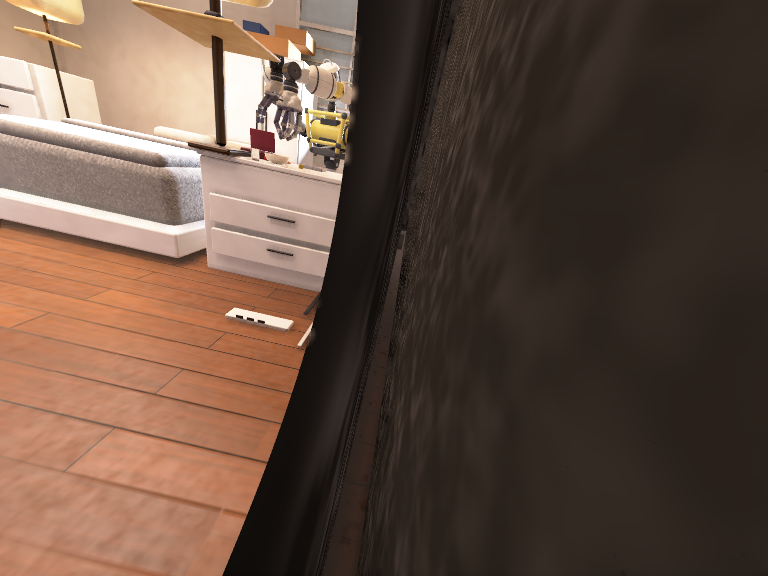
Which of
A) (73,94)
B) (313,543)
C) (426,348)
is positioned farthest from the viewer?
(73,94)

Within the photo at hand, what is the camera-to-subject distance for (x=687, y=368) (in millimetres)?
67

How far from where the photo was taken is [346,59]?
360.7 cm

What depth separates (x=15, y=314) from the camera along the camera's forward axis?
121.3 cm

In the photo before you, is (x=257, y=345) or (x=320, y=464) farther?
(x=257, y=345)

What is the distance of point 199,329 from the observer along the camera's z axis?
1.358 meters

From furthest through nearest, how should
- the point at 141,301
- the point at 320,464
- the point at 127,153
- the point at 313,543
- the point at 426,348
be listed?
1. the point at 127,153
2. the point at 141,301
3. the point at 426,348
4. the point at 313,543
5. the point at 320,464

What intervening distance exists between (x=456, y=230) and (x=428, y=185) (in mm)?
960

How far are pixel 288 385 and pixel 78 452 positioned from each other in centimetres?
60.3

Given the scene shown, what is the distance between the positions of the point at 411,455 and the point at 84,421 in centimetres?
112.7

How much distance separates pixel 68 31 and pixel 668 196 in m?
6.894

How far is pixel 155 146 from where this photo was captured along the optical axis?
2.062 meters

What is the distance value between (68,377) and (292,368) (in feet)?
2.525

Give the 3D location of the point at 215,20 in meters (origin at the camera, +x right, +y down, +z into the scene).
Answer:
(-0.775, -1.230, 1.258)

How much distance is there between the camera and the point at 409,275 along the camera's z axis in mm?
1181

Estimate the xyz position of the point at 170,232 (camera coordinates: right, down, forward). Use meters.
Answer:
(-1.408, -0.366, 1.805)

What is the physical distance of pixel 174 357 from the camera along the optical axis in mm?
1168

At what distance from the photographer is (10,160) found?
1818 mm

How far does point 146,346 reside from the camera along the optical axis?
3.913 feet

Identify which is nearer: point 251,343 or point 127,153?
point 251,343

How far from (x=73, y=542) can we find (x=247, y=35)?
1983 millimetres

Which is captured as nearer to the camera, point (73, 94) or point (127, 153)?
point (127, 153)

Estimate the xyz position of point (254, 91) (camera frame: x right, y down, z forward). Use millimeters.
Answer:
(-1552, -2355, 3279)
